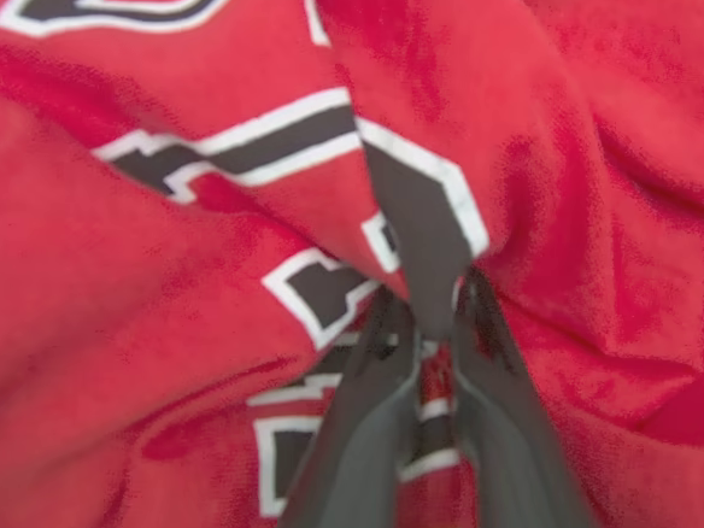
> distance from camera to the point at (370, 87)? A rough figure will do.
About 0.09 m
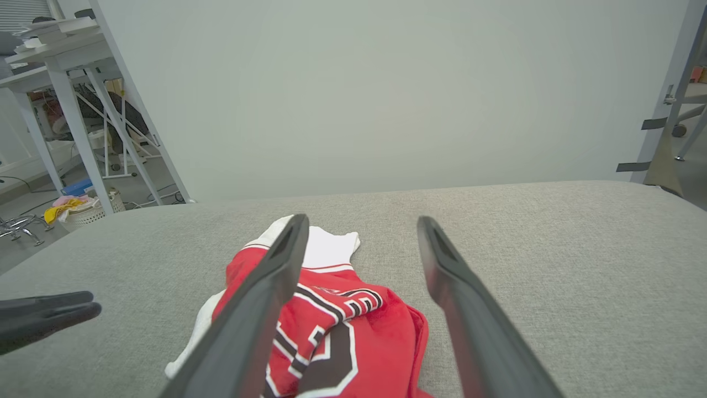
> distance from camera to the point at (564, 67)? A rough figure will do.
About 0.50 m
